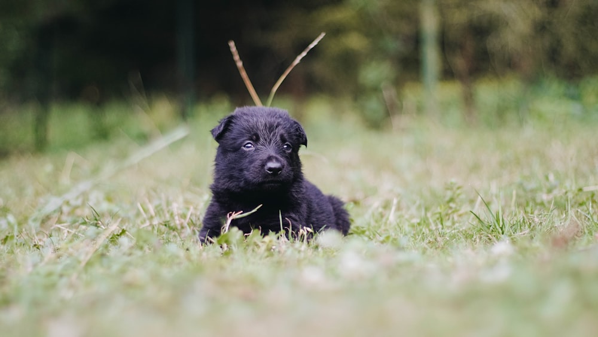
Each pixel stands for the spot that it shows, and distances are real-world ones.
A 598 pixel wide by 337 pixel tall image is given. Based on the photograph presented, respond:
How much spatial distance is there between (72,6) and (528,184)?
8248 millimetres

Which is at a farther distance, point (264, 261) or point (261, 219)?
point (261, 219)

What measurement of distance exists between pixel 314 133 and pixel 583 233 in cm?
658

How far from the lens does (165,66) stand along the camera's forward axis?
10.1m

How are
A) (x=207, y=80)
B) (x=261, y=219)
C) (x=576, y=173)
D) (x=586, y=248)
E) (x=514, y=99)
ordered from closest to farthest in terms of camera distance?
(x=586, y=248) < (x=261, y=219) < (x=576, y=173) < (x=514, y=99) < (x=207, y=80)

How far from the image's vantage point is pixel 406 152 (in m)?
6.20

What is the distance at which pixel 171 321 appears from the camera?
4.98 feet

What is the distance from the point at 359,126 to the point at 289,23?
2206 millimetres

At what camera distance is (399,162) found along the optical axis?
562 centimetres

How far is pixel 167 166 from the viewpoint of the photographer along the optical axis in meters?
5.91

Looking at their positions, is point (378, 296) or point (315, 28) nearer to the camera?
point (378, 296)

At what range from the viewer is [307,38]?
9.25 m

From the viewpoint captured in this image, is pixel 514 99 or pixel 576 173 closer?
pixel 576 173

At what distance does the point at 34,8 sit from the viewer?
7957 millimetres

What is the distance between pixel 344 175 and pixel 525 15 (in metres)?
4.30

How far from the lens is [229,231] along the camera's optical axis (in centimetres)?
262

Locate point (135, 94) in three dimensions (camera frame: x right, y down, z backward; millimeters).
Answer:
(-3089, -1401, -9906)

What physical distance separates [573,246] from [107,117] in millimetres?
8405

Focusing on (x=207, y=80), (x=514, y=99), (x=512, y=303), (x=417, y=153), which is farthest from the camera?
(x=207, y=80)

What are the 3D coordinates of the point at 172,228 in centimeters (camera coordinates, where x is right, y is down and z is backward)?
(-80, 38, -333)

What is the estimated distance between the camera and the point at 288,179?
3.01m

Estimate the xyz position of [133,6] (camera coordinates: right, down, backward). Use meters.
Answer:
(-3.24, -3.18, -10.28)

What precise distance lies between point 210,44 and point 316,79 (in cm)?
208
